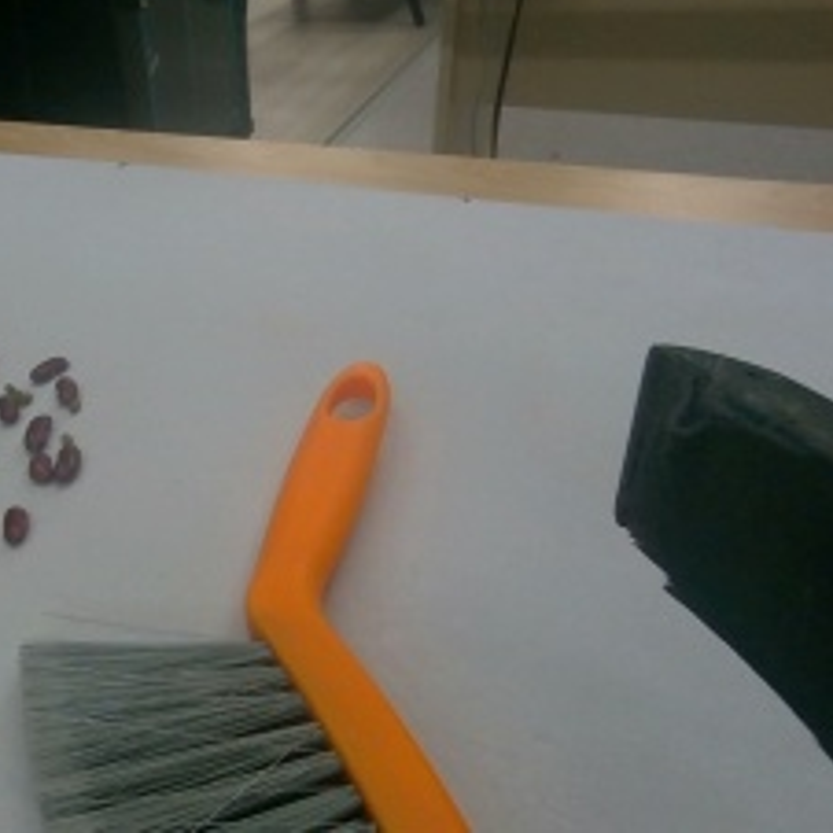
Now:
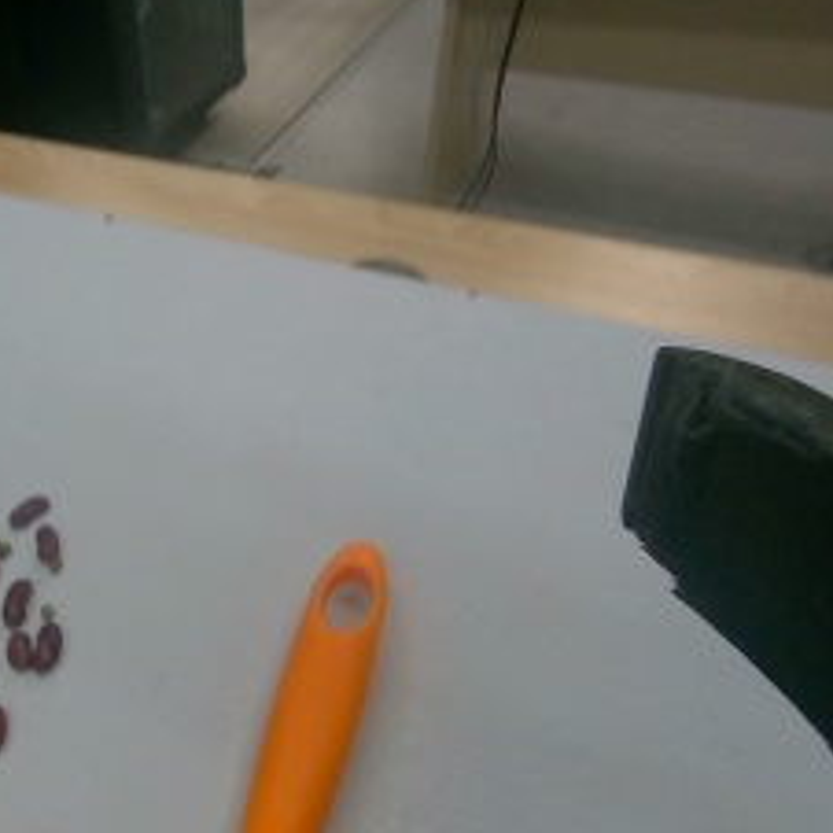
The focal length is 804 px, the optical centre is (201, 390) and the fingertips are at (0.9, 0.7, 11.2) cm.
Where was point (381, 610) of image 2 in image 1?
[385, 409]
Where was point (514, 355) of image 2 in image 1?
[510, 239]
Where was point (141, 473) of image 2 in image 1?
[154, 337]
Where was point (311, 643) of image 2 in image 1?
[318, 429]
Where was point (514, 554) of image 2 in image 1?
[514, 377]
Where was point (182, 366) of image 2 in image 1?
[191, 262]
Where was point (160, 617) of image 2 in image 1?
[174, 438]
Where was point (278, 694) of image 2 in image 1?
[287, 475]
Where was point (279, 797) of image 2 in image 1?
[289, 544]
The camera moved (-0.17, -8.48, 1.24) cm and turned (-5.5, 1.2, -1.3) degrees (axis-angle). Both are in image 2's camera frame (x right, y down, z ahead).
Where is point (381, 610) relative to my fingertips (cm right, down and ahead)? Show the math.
Match in image 1: (385, 409)
Lens distortion: small
With the camera's turn undone = (385, 409) rotated by (5.5, -1.2, 1.3) degrees = (368, 336)
Disparity in y = 336 − 610 = -274 px
Pixels from centre = 336 − 390 = -54 px
Depth = (focal length × move down − pixels from centre × move ahead) ÷ disparity = (804 × (-8.48) − (-54) × 1.24) ÷ (-274) = (-6817.92 − (-66.96)) ÷ (-274) = -6750.96 ÷ (-274) = 24.6 cm
Right of the camera = (x − centre x) × depth ÷ focal length = (381 − 201) × 24.6 ÷ 804 = 5.5 cm
Down from the camera = (y − centre y) × depth ÷ focal length = (610 − 390) × 24.6 ÷ 804 = 6.7 cm
From the fingertips = (right, down, depth) − fingertips = (5.5, 6.7, 24.6) − (0.9, 0.7, 11.2) = (4.6, 6.0, 13.4) cm
Between the fingers? no
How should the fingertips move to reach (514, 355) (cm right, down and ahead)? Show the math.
Match in image 1: (510, 239)
Lens distortion: small
With the camera's turn undone = (510, 239) rotated by (5.5, -1.2, 1.3) degrees = (502, 166)
Disparity in y = 166 − 355 = -189 px
Pixels from centre = 166 − 390 = -224 px
Depth = (focal length × move down − pixels from centre × move ahead) ÷ disparity = (804 × (-8.48) − (-224) × 1.24) ÷ (-189) = (-6817.92 − (-277.76)) ÷ (-189) = -6540.16 ÷ (-189) = 34.6 cm
Right of the camera = (x − centre x) × depth ÷ focal length = (514 − 201) × 34.6 ÷ 804 = 13.5 cm
Down from the camera = (y − centre y) × depth ÷ focal length = (355 − 390) × 34.6 ÷ 804 = -1.5 cm
From the fingertips = (right, down, depth) − fingertips = (13.5, -1.5, 34.6) − (0.9, 0.7, 11.2) = (12.6, -2.2, 23.4) cm
Between the fingers? no
